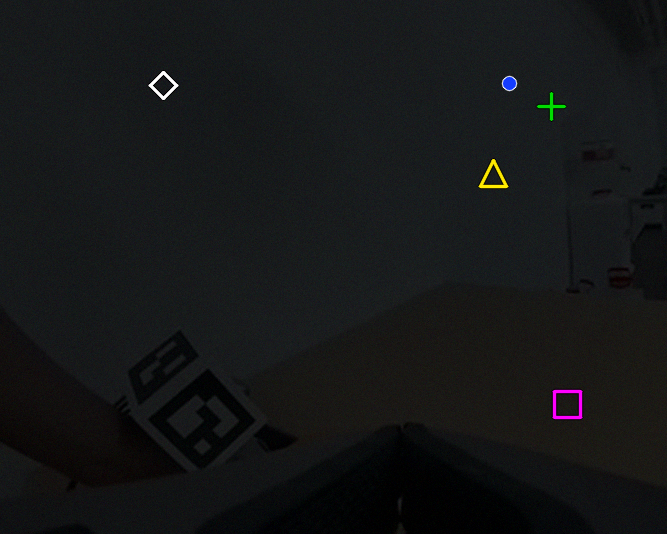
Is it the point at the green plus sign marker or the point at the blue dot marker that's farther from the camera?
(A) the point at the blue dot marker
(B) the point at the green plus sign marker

B

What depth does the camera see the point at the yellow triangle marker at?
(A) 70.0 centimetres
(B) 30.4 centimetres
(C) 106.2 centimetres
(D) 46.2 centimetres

C

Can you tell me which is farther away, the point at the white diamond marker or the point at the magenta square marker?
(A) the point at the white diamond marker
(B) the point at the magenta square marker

A

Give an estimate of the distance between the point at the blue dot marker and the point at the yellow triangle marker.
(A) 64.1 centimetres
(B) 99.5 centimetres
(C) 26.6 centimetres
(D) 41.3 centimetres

D

